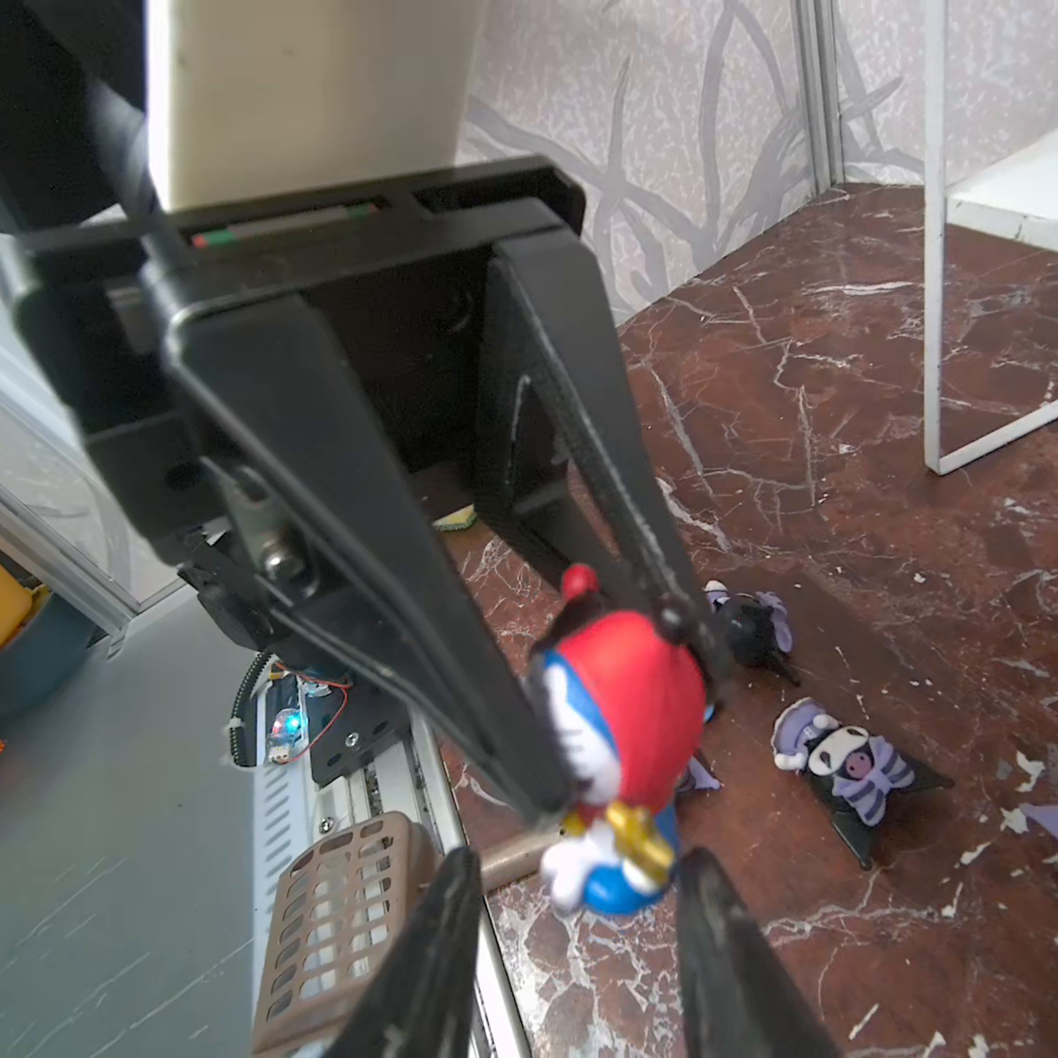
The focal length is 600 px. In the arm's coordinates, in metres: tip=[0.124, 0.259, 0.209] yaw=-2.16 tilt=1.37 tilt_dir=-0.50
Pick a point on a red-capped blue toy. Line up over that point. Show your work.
Red-capped blue toy: pixel (613, 677)
Going straight down, the gripper lands at: (563, 873)
Error right in the image: about 0.018 m
Error up in the image: about 0.012 m
Image right, in the arm's axes = (cos(yaw), sin(yaw)) = (cos(-2.16), sin(-2.16)) = (-0.556, -0.831)
Image up, in the arm's axes = (-sin(yaw), cos(yaw)) = (0.831, -0.556)
Move = error right * image right + error up * image up = 0.018 * (-0.556, -0.831) + 0.012 * (0.831, -0.556) = (0.000, -0.022) m
New position = tip + move = (0.124, 0.259) + (0.000, -0.022) = (0.124, 0.237) m
Distance to move = sqrt(0.000^2 + (-0.022)^2) = 0.022 m
Lined up already (within 0.02 m)? 0.022 >= 0.02, so no
